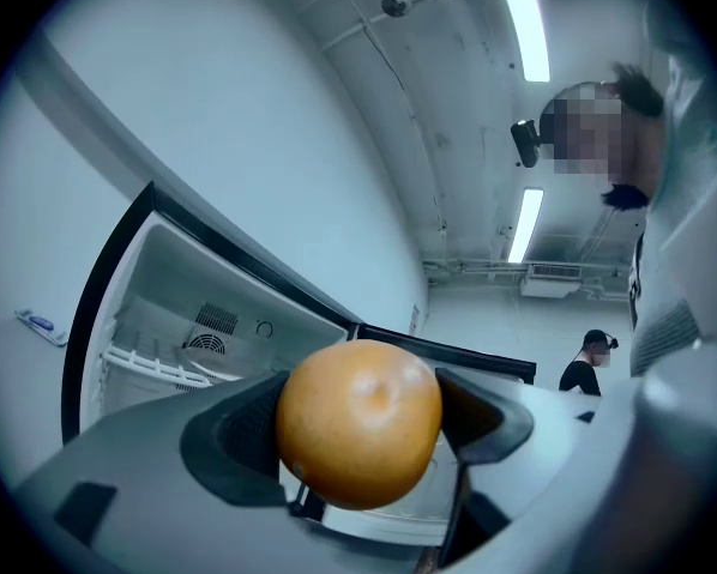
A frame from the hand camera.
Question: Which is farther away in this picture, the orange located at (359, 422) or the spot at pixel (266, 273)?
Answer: Of the orange located at (359, 422) and the spot at pixel (266, 273), the more remote from the camera is the spot at pixel (266, 273).

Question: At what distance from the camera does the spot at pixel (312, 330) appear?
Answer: The z-distance from the camera to the spot at pixel (312, 330) is 393 millimeters.

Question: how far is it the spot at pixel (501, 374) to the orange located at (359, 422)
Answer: Straight-line distance, the spot at pixel (501, 374) to the orange located at (359, 422): 396 millimeters.

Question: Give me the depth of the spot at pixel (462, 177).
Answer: The depth at the spot at pixel (462, 177) is 1797 millimeters.

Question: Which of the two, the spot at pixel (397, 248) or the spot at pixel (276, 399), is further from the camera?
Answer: From the camera's viewpoint, the farther of the spot at pixel (397, 248) and the spot at pixel (276, 399) is the spot at pixel (397, 248).

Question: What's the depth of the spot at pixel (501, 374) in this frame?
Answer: The spot at pixel (501, 374) sits 298 millimeters from the camera.

